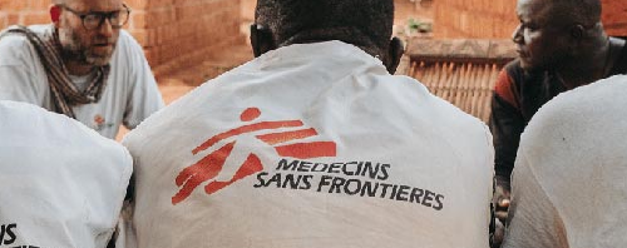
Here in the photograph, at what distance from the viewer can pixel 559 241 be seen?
5.84 ft

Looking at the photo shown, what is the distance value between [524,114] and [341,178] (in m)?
2.29

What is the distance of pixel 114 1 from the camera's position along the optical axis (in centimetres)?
411

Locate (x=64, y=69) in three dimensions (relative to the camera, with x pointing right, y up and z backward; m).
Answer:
(-0.91, 0.20, -4.22)

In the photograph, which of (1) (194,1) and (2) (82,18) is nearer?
(2) (82,18)

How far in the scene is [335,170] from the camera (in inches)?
66.5

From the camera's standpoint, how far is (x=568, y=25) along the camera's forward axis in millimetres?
3690

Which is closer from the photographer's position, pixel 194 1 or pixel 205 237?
pixel 205 237

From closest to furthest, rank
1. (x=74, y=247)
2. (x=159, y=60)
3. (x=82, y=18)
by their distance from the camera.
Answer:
(x=74, y=247) → (x=82, y=18) → (x=159, y=60)

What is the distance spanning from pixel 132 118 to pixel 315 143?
288 cm

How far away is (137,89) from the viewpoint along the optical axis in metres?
4.50

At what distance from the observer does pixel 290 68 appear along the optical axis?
1.88 meters

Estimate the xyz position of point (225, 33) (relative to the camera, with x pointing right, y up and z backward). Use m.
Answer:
(-1.17, 1.20, -15.17)

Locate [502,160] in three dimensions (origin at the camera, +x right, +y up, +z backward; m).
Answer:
(0.63, -0.12, -3.82)

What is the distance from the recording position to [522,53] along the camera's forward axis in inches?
149

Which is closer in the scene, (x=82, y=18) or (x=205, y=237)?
(x=205, y=237)

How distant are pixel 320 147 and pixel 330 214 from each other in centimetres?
12

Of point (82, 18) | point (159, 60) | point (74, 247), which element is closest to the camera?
point (74, 247)

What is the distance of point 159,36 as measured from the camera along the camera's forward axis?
11.6 metres

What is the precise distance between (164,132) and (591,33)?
223 cm

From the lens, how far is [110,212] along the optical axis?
173cm

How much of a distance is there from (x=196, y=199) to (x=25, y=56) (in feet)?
8.47

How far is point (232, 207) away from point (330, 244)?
0.51 ft
